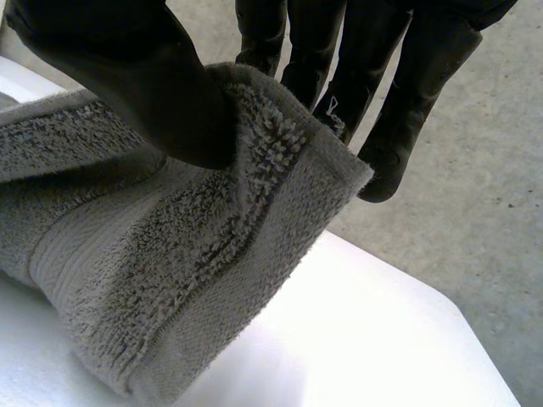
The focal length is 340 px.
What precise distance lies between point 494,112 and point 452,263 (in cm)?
29.1

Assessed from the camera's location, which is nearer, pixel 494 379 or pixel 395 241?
pixel 494 379

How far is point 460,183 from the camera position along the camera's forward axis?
627 millimetres

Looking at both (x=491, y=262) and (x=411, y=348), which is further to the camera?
(x=491, y=262)

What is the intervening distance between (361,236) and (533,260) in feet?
1.02

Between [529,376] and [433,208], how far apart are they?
378 mm

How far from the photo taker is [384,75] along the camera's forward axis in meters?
0.63

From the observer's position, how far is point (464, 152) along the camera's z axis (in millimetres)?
617

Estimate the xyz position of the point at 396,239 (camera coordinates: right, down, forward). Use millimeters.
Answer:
(258, 78, 672)

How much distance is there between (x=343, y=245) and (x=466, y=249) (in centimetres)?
23.6

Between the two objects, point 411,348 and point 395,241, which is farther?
point 395,241

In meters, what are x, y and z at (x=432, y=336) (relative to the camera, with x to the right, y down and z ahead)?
(0.217, 0.180, 0.440)

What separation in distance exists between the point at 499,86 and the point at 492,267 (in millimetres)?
336

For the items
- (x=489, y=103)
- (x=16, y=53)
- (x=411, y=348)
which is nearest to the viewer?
(x=411, y=348)

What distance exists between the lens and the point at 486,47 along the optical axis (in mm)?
584

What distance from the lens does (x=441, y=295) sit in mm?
645

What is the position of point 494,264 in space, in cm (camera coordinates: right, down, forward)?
(43.1, 12.3, 63.2)

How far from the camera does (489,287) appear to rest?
640 mm

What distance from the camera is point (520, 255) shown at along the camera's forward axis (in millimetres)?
619

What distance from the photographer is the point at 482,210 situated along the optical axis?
24.58 inches

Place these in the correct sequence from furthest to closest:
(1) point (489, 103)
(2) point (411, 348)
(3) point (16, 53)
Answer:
(3) point (16, 53), (1) point (489, 103), (2) point (411, 348)

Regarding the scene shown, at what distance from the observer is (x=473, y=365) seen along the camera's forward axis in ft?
1.37

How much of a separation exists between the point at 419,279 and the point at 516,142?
30.8cm
